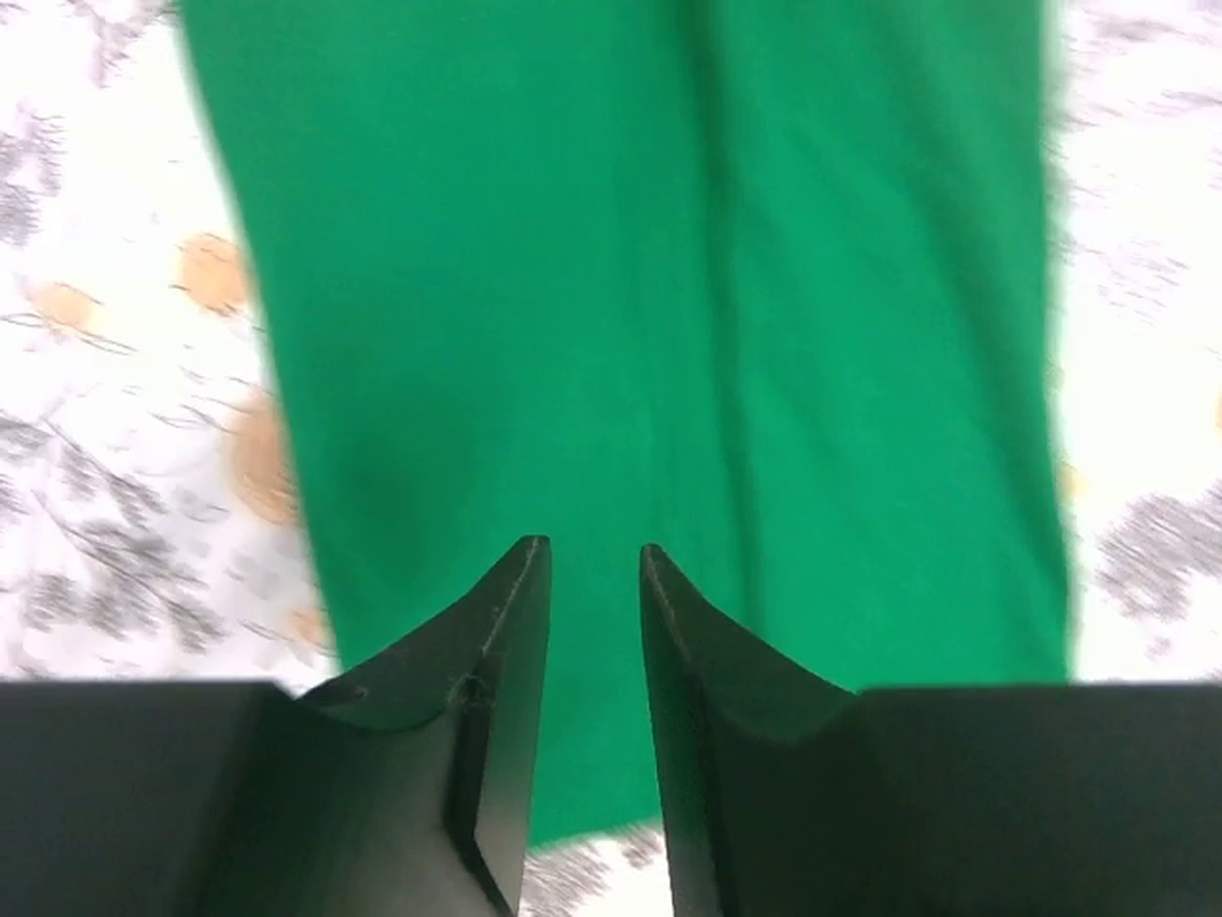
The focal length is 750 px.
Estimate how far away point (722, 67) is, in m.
0.194
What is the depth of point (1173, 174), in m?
0.230
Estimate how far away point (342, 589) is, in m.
0.222
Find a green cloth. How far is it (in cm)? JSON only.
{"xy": [625, 276], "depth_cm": 20.7}
